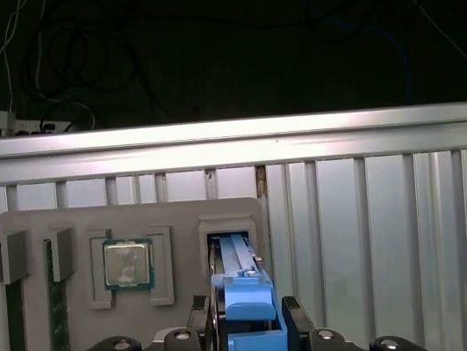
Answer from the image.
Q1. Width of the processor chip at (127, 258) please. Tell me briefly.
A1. Approximately 1.4 in.

